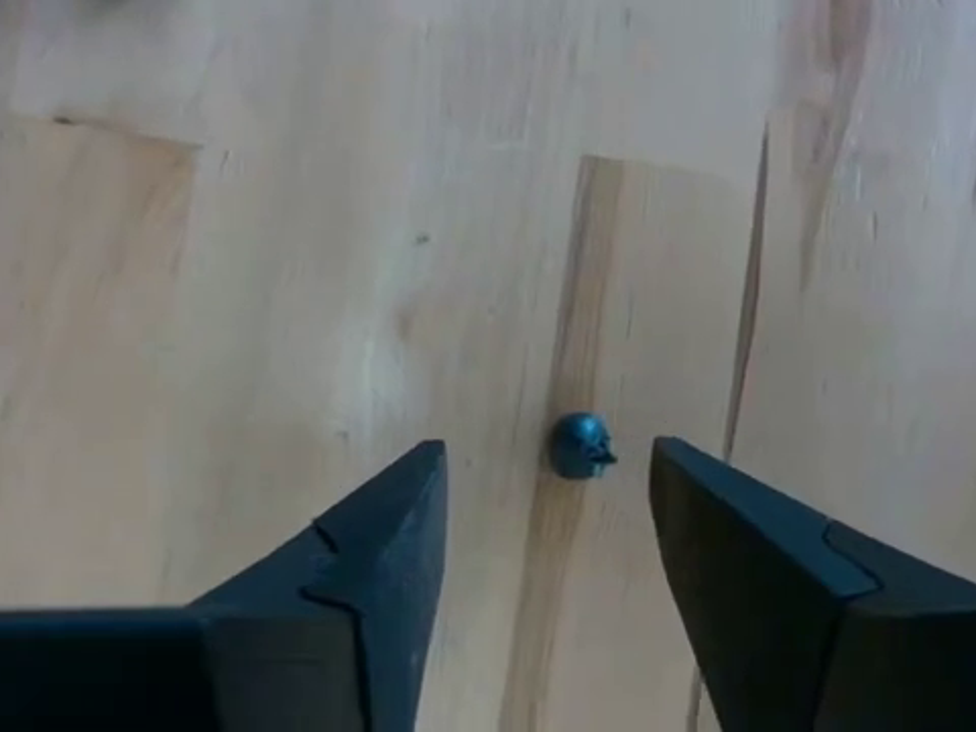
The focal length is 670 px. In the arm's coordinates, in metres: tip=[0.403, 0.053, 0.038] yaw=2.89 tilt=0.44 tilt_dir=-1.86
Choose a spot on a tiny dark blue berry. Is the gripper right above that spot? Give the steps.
Tiny dark blue berry: pixel (580, 442)
Spot straight below the gripper: (543, 456)
Gap right in the picture ≈ 0.008 m
Gap up in the picture ≈ 0.003 m
Picture right, in the arm's axes = (cos(yaw), sin(yaw)) = (cos(2.89), sin(2.89)) = (-0.969, 0.249)
Picture up, in the arm's axes = (-sin(yaw), cos(yaw)) = (-0.249, -0.969)
Move = gap right * picture right + gap up * picture up = 0.008 * (-0.969, 0.249) + 0.003 * (-0.249, -0.969) = (-0.008, -0.001) m
Goal = tip + move = (0.403, 0.053) + (-0.008, -0.001) = (0.395, 0.052) m
Distance to move = sqrt((-0.008)^2 + (-0.001)^2) = 0.008 m
Lined up (within 0.02 m)? 0.008 < 0.02, so yes
